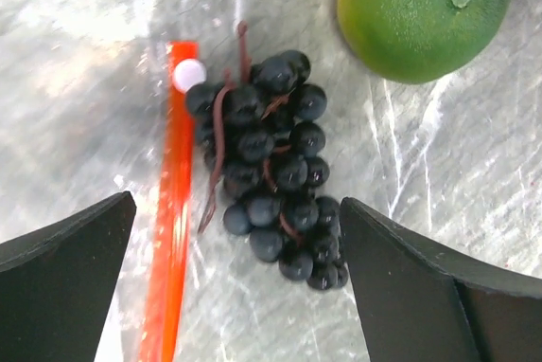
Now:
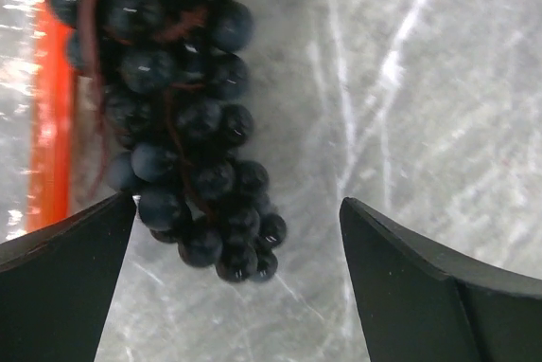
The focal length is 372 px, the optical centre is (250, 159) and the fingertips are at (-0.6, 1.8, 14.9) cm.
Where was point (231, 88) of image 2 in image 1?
[311, 148]
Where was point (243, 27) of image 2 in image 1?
[319, 103]
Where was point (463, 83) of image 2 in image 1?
[493, 122]
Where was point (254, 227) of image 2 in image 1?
[336, 248]
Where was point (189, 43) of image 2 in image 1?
[278, 115]
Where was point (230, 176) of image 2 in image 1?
[315, 210]
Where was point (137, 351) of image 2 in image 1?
[229, 346]
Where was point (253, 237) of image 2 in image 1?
[335, 255]
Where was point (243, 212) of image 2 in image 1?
[325, 237]
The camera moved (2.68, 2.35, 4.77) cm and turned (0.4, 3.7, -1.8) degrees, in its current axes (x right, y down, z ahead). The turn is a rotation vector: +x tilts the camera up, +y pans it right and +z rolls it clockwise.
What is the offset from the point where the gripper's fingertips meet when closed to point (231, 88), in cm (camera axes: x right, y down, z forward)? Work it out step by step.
Same point in image 1: (311, 148)
Lens distortion: small
Corrected for the turn = (311, 148) rotated by (-0.4, -3.7, 1.8) degrees = (287, 152)
Shift in y = 152 - 88 = 64 px
Pixels from centre = 152 - 159 = -7 px
Depth = (focal length * move down - pixels from centre * move ahead) / shift = (372 * 2.35 - (-7) * 4.77) / 64 = (874.2 - (-33.39)) / 64 = 907.59 / 64 = 14.2 cm
Right of the camera = (x - centre x) * depth / focal length = (231 - 250) * 14.2 / 372 = -0.7 cm
Down from the camera = (y - centre y) * depth / focal length = (88 - 159) * 14.2 / 372 = -2.7 cm
From the fingertips = (right, down, depth) - fingertips = (-0.7, -2.7, 14.2) - (-0.6, 1.8, 14.9) = (-0.1, -4.5, -0.7) cm
Between the fingers? no
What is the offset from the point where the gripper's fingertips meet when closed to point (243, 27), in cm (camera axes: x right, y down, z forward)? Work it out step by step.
Same point in image 1: (319, 103)
Lens distortion: small
Corrected for the turn = (319, 103) rotated by (-0.4, -3.7, 1.8) degrees = (296, 108)
Shift in y = 108 - 27 = 81 px
Pixels from centre = 108 - 159 = -51 px
Depth = (focal length * move down - pixels from centre * move ahead) / shift = (372 * 2.35 - (-51) * 4.77) / 81 = (874.2 - (-243.27)) / 81 = 1117.47 / 81 = 13.8 cm
Right of the camera = (x - centre x) * depth / focal length = (243 - 250) * 13.8 / 372 = -0.3 cm
Down from the camera = (y - centre y) * depth / focal length = (27 - 159) * 13.8 / 372 = -4.9 cm
From the fingertips = (right, down, depth) - fingertips = (-0.3, -4.9, 13.8) - (-0.6, 1.8, 14.9) = (0.3, -6.7, -1.1) cm
Between the fingers? no
